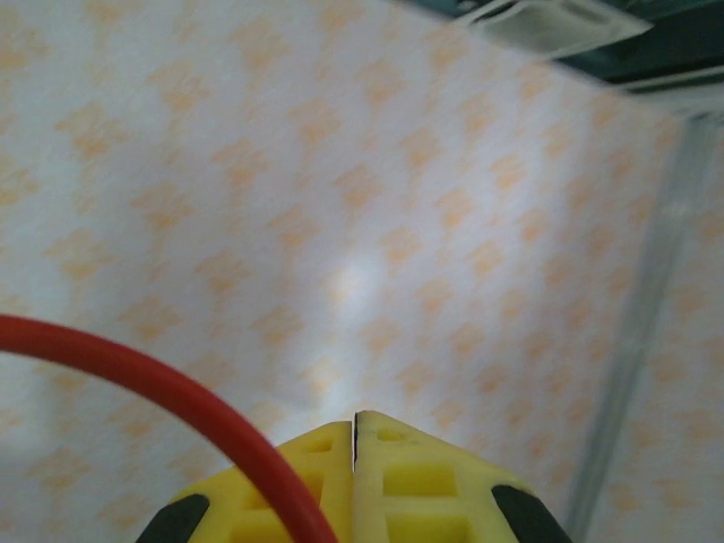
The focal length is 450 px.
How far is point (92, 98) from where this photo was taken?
422 mm

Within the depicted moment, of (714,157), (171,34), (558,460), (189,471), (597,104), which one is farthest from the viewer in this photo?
(558,460)

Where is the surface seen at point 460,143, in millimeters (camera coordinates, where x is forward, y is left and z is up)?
(581, -137, 169)

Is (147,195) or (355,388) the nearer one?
(147,195)

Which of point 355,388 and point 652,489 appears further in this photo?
point 652,489

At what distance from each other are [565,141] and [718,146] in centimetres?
27.1

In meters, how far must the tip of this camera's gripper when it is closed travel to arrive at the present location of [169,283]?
0.446

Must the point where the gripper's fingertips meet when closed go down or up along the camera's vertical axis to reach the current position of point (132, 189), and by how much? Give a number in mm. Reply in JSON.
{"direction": "up", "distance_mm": 120}

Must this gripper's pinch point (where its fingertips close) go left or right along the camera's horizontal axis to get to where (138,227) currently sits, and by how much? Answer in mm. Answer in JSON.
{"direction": "left", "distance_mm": 229}

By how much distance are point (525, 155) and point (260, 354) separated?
0.450m

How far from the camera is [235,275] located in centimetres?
51.3

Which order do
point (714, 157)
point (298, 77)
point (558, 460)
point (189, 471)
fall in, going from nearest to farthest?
1. point (298, 77)
2. point (189, 471)
3. point (714, 157)
4. point (558, 460)

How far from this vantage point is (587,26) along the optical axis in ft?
9.322

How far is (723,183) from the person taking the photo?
0.687m

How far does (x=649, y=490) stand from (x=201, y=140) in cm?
87.1

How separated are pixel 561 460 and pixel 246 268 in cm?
68.0

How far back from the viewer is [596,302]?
0.745m

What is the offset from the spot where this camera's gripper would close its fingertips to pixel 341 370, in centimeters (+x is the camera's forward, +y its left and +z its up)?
(50.0, 2.2, -9.6)

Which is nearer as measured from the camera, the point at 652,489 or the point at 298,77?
the point at 298,77

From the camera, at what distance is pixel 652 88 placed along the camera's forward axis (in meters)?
2.997

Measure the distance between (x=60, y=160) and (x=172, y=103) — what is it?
119 mm

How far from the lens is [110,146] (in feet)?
1.432

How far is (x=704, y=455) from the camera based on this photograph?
2.220 ft

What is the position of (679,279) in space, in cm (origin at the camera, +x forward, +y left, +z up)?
(73.1, -53.5, -1.2)

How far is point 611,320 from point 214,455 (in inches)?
26.50

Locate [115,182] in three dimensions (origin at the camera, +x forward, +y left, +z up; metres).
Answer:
(0.446, 0.243, 0.091)

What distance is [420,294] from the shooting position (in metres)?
0.613
